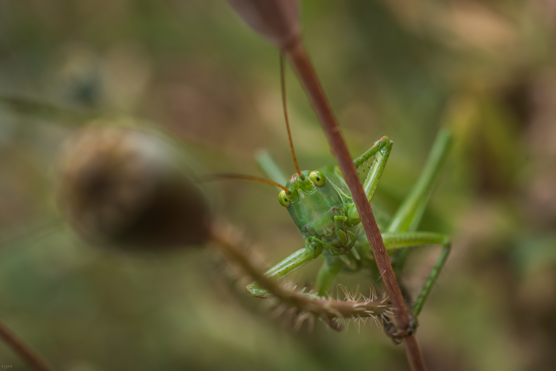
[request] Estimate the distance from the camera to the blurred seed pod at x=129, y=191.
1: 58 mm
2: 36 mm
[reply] 1
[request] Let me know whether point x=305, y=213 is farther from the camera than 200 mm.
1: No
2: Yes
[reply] 1
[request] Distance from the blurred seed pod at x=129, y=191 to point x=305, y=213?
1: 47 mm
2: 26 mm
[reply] 2
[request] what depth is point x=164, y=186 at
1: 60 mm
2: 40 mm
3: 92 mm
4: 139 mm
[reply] 1
